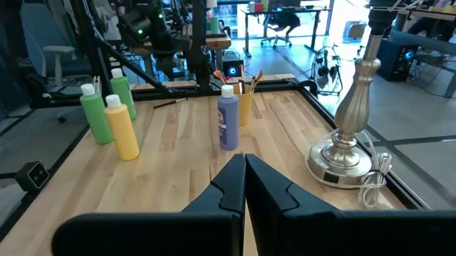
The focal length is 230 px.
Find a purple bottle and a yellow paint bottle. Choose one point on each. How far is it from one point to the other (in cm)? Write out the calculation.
Purple bottle: pixel (229, 99), depth: about 52.9 cm
Yellow paint bottle: pixel (116, 111), depth: about 50.1 cm
Gap in the image plane: about 24.6 cm
Depth gap = 52.9 - 50.1 = 2.8 cm
Distance = sqrt(gap in the image plane^2 + depth gap^2) = sqrt(24.6^2 + 2.8^2) = 24.8 cm
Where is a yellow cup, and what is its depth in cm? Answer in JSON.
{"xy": [246, 98], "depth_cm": 64.1}
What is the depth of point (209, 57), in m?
0.823
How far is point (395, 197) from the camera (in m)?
0.435
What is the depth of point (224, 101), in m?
0.527
